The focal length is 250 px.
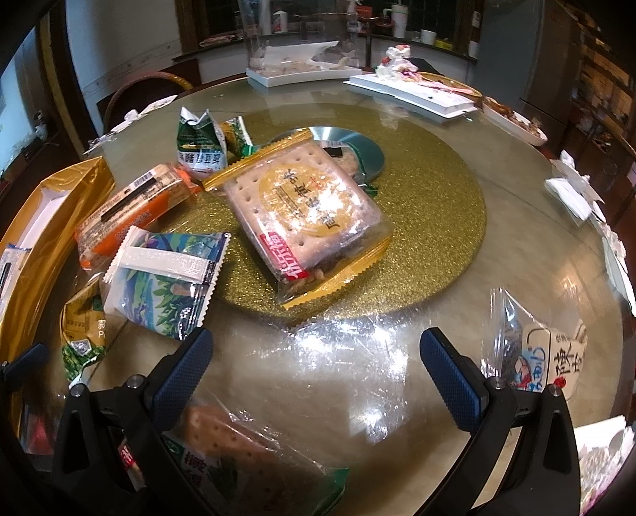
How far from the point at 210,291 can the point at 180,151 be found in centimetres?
13.6

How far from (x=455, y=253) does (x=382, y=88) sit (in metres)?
0.380

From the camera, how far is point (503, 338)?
0.436ft

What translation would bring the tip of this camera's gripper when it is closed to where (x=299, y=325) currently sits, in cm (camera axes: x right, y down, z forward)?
(-1.1, 0.3, 1.8)

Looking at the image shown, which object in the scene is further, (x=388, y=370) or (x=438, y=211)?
(x=438, y=211)

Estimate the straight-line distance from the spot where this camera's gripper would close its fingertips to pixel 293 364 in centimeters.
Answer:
2.8

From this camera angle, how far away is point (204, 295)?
0.116 m

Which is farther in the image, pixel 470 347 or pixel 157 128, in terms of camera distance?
pixel 157 128

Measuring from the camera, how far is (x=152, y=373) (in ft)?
0.214

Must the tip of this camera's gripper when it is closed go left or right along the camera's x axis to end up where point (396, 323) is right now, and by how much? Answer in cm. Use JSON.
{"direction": "right", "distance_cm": 5.0}

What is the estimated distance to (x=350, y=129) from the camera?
252 mm

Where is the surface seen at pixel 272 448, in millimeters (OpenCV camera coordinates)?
(-24, 103, 104)

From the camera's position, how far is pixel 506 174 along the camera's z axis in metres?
0.251

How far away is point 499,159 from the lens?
272 mm

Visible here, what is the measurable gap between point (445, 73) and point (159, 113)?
1.657m

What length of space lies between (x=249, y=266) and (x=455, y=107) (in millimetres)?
449

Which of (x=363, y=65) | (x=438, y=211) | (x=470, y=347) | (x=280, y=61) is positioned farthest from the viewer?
(x=363, y=65)

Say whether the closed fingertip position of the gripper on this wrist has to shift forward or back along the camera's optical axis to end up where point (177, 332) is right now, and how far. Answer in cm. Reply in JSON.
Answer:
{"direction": "back", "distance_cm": 2.4}

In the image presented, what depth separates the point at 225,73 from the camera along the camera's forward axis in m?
1.028

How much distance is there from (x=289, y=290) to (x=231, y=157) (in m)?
0.151

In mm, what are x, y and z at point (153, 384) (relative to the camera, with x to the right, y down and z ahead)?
(-53, 41, 60)

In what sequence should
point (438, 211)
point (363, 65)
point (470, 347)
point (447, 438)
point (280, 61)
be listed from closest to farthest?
point (447, 438) → point (470, 347) → point (438, 211) → point (280, 61) → point (363, 65)

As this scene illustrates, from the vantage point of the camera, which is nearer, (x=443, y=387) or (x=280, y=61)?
(x=443, y=387)

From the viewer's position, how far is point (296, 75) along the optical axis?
1.256ft

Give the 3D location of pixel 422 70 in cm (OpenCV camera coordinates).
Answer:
(31.7, -56.6, 50.6)

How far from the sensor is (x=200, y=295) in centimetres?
11.5

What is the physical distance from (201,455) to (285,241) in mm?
135
